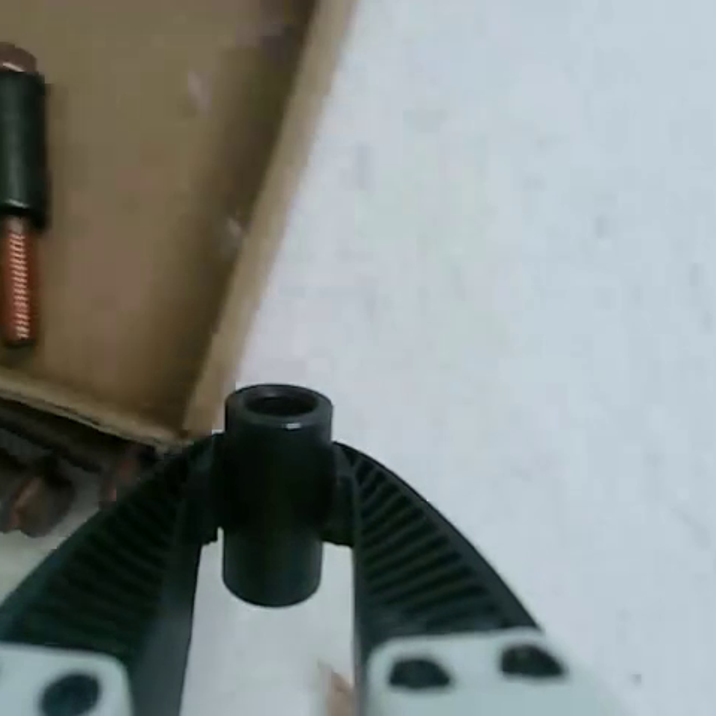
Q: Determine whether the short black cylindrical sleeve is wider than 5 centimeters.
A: nope
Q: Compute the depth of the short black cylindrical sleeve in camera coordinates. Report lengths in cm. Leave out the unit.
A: 11.8
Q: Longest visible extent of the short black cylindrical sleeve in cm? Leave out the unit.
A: 4.0
